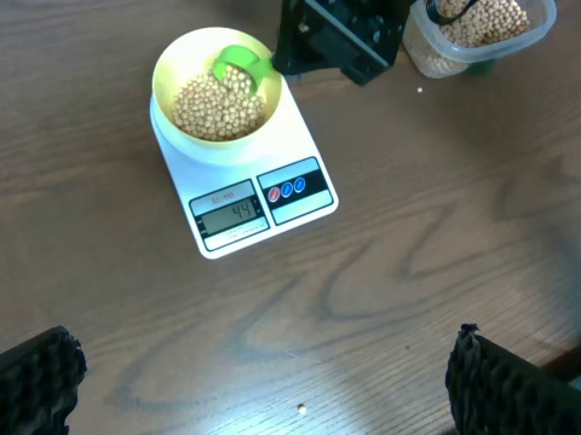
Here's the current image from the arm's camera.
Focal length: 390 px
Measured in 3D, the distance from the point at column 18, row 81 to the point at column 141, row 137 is 14.8 centimetres.
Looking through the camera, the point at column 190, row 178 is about 38.8 centimetres away.
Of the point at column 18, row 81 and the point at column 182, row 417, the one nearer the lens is the point at column 182, row 417.
